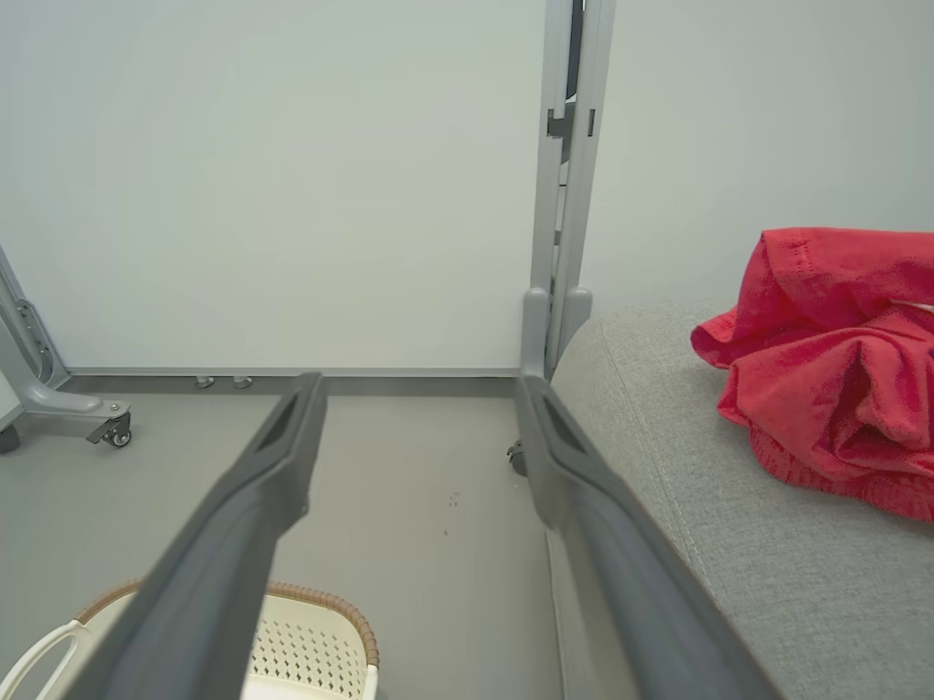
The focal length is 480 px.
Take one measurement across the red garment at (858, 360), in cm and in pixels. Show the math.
Actual size: about 13.8 cm
Edges: (858, 230), (858, 498)
Size in the image = 498 - 230 = 268 px
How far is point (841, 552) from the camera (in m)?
0.22
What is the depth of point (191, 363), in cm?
94.1
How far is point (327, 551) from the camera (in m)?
0.65
